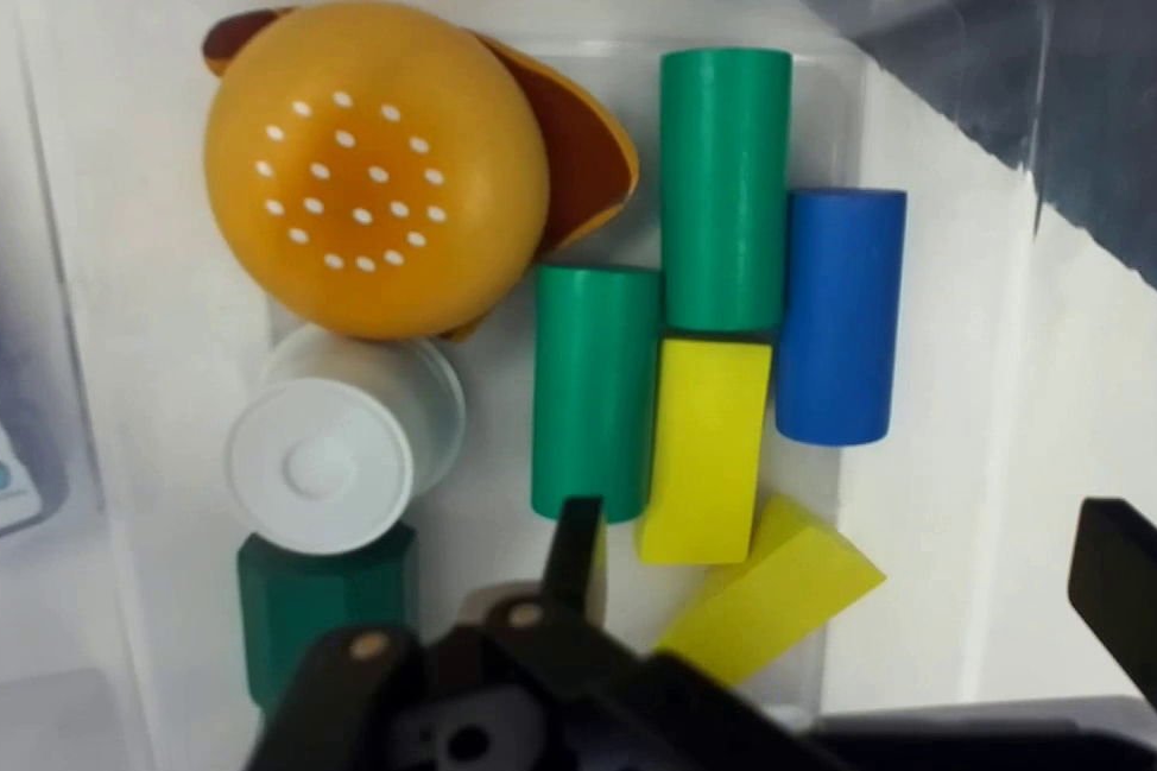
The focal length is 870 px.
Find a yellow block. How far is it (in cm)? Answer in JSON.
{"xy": [710, 399], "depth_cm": 21.4}
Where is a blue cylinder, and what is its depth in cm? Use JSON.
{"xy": [838, 340], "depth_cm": 20.6}
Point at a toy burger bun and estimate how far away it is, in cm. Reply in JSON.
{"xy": [421, 162], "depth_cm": 17.1}
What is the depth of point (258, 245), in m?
0.174
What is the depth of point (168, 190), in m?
0.197
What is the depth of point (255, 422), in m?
0.169
